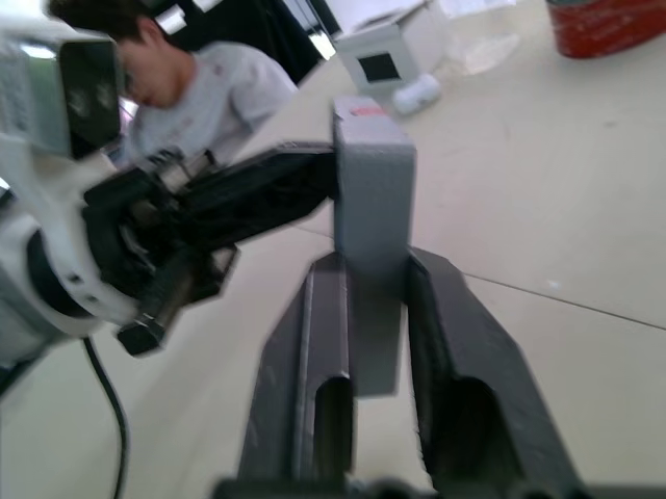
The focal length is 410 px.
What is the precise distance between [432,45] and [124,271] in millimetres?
445

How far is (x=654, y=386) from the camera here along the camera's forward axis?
17.6 cm

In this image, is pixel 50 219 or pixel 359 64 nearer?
pixel 50 219

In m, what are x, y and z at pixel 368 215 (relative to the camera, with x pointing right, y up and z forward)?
(0.008, 0.007, 0.089)

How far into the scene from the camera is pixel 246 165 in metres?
0.15

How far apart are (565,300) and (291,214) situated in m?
0.17

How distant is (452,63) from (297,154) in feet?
1.34

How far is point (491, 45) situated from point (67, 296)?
473 millimetres

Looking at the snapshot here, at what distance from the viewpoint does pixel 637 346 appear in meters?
0.19

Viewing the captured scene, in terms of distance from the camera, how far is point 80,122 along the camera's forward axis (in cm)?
14.0

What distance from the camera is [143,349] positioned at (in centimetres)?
12.4

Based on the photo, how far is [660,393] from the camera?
174 millimetres

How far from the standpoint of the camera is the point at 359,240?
0.09 metres

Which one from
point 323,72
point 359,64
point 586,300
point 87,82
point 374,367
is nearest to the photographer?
point 374,367

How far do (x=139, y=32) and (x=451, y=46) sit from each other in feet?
2.22

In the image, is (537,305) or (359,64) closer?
(537,305)

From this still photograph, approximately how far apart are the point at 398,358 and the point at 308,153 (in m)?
0.07

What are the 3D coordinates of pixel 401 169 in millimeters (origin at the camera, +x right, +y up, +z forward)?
(14, 16, 86)

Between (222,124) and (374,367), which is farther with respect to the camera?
(222,124)

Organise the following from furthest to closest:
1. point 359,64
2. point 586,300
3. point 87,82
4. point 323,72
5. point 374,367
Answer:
point 323,72, point 359,64, point 586,300, point 87,82, point 374,367

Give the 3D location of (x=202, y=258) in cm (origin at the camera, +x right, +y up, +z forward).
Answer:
(-5.3, -0.5, 16.5)

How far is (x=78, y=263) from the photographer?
151mm

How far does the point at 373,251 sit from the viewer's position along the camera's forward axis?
0.09m
